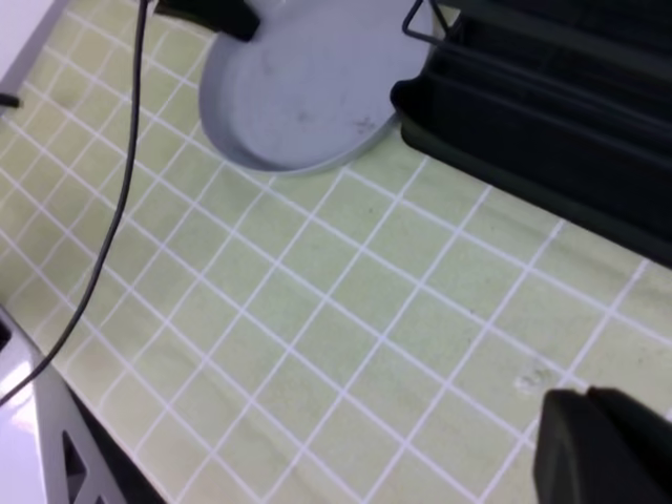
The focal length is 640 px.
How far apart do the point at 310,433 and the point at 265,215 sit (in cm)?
14.5

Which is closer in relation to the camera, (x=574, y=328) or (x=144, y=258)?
(x=574, y=328)

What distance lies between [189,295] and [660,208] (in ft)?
0.936

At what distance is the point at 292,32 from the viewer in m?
0.459

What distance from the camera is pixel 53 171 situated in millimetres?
530

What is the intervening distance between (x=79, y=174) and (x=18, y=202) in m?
0.067

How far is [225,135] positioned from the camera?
45.5 cm

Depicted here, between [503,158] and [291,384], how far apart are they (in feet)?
0.588

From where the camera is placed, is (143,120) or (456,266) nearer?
(456,266)

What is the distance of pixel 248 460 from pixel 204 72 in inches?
10.76

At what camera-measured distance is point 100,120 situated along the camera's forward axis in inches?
20.55

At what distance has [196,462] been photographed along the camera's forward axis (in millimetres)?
392

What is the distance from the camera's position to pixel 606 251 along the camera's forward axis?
0.327 meters

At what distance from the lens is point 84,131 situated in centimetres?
52.6

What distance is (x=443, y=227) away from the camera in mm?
367

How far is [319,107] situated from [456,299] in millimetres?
167

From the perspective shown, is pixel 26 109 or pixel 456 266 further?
pixel 26 109

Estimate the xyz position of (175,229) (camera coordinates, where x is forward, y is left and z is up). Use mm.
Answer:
(454, 106, 29)

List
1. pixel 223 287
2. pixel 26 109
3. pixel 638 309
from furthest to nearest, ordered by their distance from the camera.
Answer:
1. pixel 26 109
2. pixel 223 287
3. pixel 638 309

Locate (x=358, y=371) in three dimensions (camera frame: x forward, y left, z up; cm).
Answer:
(36.3, -1.9, -5.7)

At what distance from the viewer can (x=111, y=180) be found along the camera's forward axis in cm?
49.7

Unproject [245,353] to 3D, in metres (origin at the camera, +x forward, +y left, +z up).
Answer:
(0.400, 0.050, -0.052)

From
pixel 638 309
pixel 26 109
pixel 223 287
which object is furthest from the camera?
pixel 26 109
